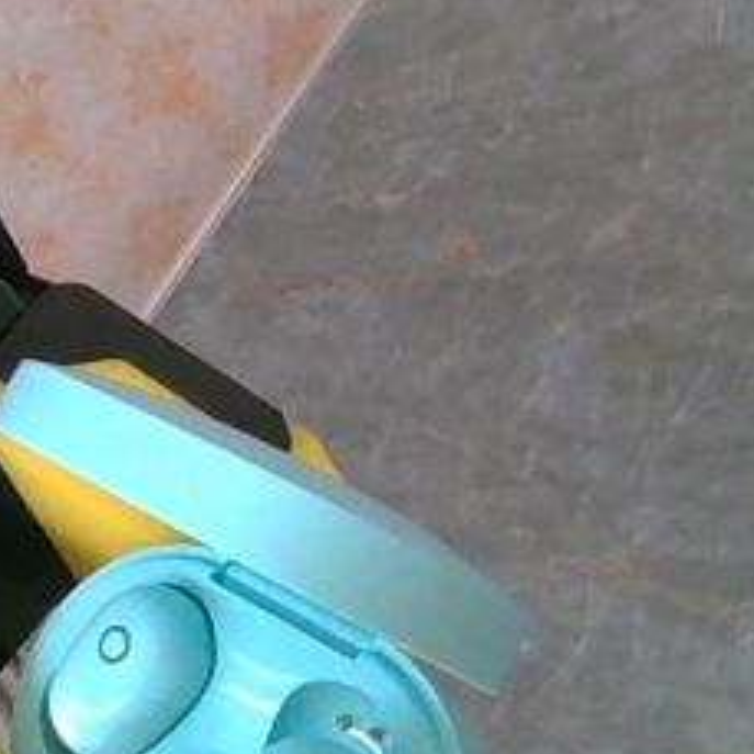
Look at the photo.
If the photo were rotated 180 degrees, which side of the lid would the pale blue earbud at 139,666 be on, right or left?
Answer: right
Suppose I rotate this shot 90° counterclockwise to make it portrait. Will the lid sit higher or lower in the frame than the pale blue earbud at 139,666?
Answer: higher
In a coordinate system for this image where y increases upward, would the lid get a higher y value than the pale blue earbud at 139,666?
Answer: yes
